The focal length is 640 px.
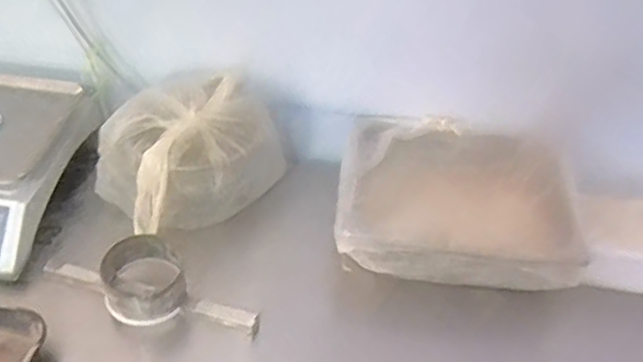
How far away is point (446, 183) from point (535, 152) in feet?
0.494

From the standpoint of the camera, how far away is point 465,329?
0.864m

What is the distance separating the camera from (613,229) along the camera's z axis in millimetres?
1024

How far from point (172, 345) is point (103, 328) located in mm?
98

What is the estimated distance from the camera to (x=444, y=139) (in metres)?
1.003

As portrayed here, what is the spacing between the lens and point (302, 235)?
3.308 feet

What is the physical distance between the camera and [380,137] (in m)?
0.994

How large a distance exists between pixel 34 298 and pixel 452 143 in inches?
25.27

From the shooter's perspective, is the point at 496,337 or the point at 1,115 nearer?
the point at 496,337

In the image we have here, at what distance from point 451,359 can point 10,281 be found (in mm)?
591

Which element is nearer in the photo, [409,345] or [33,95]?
[409,345]

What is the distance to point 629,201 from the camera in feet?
3.327

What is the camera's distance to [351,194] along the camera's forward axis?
88.1cm

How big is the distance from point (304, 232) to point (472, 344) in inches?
12.18

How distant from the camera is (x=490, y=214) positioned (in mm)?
906

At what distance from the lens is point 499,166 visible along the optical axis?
959 millimetres

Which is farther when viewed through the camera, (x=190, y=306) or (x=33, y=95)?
(x=33, y=95)

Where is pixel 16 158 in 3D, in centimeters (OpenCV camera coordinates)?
(-42.2, -3.2, 88.4)

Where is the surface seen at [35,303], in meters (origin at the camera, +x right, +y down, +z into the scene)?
(-0.378, 0.162, 0.846)

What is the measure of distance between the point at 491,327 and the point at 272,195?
0.387 metres

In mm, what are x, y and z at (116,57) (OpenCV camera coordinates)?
(-322, -194, 1008)
